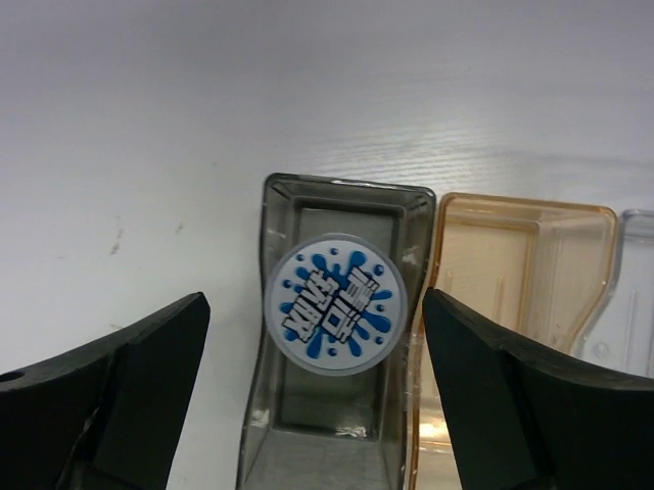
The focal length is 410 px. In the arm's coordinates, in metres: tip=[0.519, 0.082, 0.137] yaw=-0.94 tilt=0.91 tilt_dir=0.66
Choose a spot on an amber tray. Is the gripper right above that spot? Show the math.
Amber tray: at (521, 264)
Going straight down, the gripper lands at: (320, 293)
Offset right in the picture ≈ 0.119 m
Offset up in the picture ≈ 0.011 m
Picture right, in the arm's axes = (cos(yaw), sin(yaw)) = (cos(-0.94), sin(-0.94)) = (0.590, -0.808)
Picture up, in the arm's axes = (-sin(yaw), cos(yaw)) = (0.808, 0.590)
Move = offset right · picture right + offset up · picture up = 0.119 · (0.590, -0.808) + 0.011 · (0.808, 0.590) = (0.079, -0.090) m
New position = tip + move = (0.519, 0.082) + (0.079, -0.090) = (0.598, -0.008) m
Length of the move = √(0.079² + (-0.090)²) = 0.120 m
Lined up (within 0.02 m)? 0.120 ≥ 0.02, so no
